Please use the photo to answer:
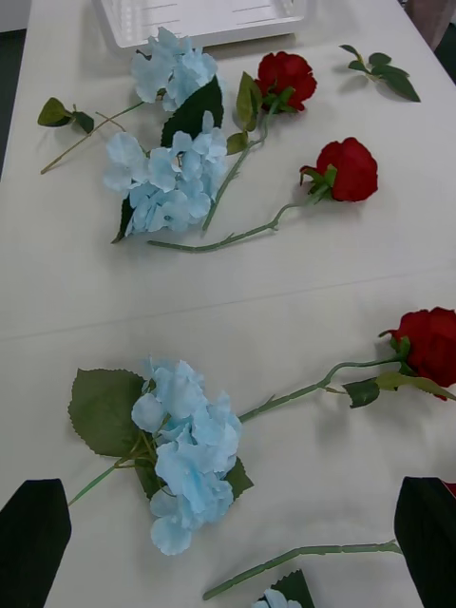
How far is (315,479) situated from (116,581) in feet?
0.659

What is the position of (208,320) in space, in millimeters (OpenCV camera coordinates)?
(-17, 18, 434)

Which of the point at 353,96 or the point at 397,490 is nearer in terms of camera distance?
the point at 397,490

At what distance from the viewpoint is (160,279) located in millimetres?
464

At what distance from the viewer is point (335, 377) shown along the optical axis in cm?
39.4

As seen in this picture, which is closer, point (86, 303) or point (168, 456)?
point (168, 456)

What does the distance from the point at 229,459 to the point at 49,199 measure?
441 millimetres

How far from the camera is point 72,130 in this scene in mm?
604

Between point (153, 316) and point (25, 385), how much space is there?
161 mm

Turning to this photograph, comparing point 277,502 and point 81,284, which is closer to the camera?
point 277,502

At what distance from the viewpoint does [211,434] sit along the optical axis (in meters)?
0.304

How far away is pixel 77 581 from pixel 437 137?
693 millimetres

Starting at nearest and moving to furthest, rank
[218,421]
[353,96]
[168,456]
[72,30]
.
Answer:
[168,456] < [218,421] < [353,96] < [72,30]

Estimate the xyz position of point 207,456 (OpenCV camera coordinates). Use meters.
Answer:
(-0.012, 0.119, 0.294)

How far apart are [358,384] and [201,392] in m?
0.144

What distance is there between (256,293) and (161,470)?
0.774 feet

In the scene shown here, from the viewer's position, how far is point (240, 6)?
713mm

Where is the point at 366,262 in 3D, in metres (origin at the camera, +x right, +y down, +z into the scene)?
(0.173, -0.052, 0.452)

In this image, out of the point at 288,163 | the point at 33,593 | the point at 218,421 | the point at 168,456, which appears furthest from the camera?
the point at 288,163

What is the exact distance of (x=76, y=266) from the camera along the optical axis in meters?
0.483

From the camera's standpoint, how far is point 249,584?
0.319 meters

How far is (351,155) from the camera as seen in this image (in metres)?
0.447

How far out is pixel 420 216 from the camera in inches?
18.79
